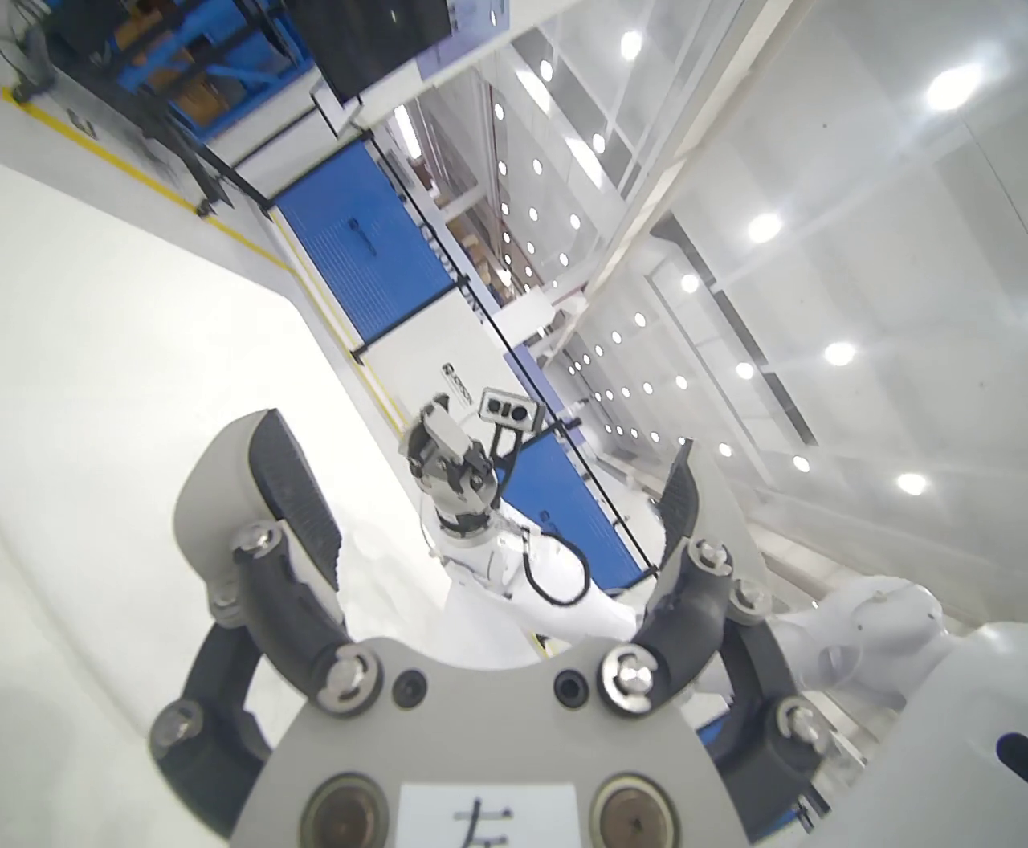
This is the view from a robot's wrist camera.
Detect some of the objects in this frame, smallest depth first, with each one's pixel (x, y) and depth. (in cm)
- black monitor: [354, 44], 193.2 cm
- blue partition panel: [347, 215], 322.1 cm
- blue partition panel: [544, 486], 328.6 cm
- round ceiling light: [630, 42], 359.6 cm
- round ceiling light: [764, 227], 369.2 cm
- round ceiling light: [840, 354], 375.0 cm
- round ceiling light: [914, 484], 378.3 cm

